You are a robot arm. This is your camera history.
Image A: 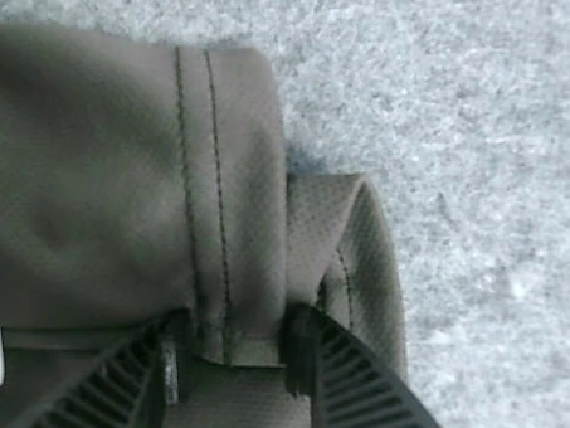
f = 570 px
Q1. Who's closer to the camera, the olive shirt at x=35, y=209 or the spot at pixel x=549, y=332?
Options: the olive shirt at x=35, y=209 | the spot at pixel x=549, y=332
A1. the olive shirt at x=35, y=209

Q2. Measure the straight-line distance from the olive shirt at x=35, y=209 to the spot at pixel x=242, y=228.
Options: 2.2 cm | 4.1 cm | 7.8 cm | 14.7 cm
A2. 4.1 cm

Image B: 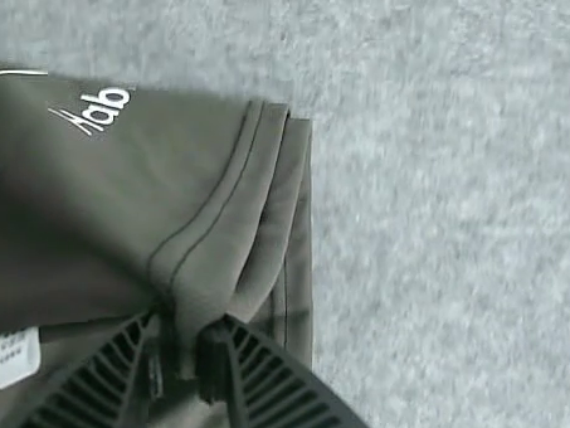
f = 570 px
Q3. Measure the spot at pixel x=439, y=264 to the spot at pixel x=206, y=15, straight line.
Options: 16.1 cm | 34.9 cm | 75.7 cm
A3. 16.1 cm

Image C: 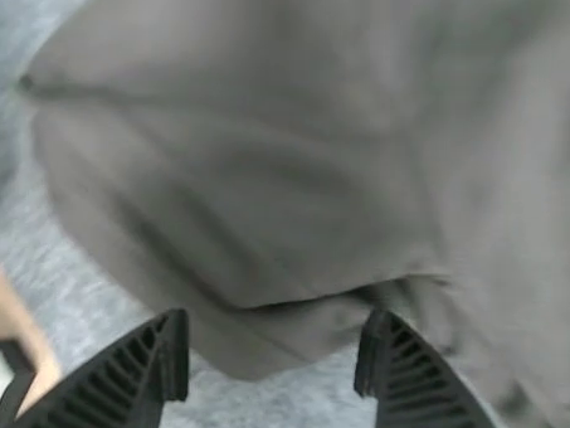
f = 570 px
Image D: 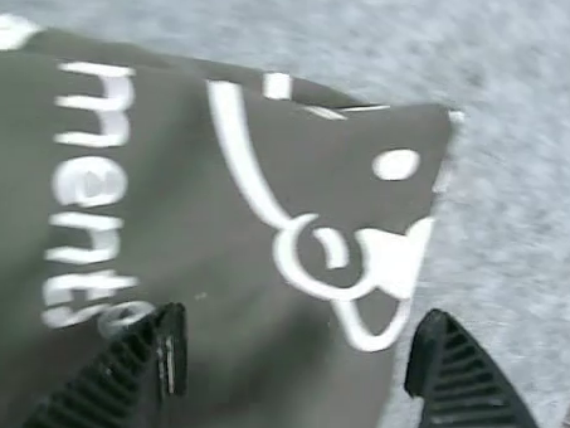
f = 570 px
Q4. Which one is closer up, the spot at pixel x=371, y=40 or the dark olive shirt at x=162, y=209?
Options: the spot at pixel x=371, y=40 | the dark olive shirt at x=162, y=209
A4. the dark olive shirt at x=162, y=209

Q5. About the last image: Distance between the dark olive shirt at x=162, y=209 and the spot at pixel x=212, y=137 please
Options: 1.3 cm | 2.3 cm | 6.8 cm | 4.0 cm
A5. 2.3 cm

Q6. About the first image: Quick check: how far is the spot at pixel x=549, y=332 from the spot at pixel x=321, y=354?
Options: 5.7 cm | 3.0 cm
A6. 5.7 cm

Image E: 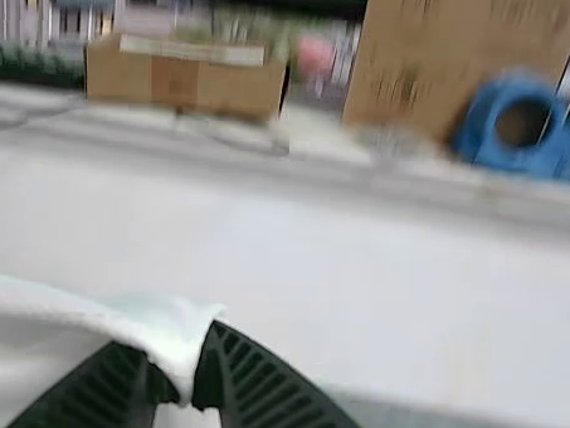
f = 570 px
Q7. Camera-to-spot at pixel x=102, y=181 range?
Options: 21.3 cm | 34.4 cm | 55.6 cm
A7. 55.6 cm

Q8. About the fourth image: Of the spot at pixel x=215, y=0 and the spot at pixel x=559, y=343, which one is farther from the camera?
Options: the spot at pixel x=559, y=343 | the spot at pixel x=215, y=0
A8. the spot at pixel x=559, y=343

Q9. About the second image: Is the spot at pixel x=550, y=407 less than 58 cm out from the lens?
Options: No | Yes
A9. Yes

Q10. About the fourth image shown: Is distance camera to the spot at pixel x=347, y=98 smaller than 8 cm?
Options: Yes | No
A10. No

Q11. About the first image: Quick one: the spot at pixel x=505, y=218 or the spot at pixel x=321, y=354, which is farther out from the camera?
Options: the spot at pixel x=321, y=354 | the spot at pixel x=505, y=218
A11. the spot at pixel x=505, y=218

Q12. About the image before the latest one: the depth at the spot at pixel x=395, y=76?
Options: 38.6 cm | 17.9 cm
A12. 17.9 cm

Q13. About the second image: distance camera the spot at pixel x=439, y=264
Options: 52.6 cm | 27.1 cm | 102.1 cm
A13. 27.1 cm

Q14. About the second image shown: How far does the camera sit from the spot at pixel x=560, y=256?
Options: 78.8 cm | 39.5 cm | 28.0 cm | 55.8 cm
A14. 28.0 cm

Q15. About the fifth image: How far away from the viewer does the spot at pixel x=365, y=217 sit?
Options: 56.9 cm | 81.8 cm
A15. 56.9 cm

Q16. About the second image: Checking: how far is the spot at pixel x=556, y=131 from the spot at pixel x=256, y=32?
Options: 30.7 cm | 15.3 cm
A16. 15.3 cm

